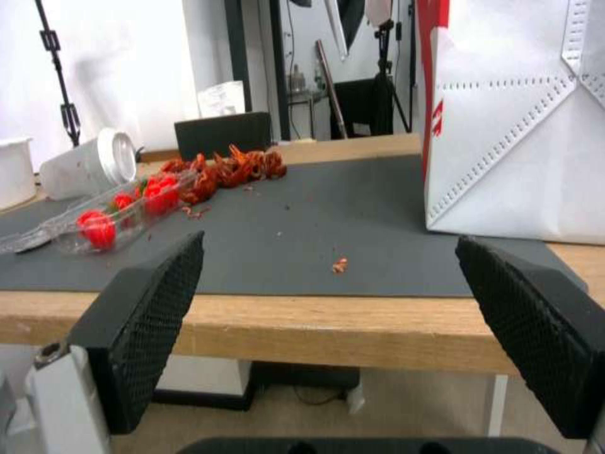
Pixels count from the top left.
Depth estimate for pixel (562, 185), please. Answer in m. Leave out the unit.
0.230
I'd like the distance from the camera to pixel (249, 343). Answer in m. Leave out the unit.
0.202
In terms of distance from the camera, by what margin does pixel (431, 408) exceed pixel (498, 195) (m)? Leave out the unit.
0.826
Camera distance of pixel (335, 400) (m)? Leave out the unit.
1.137
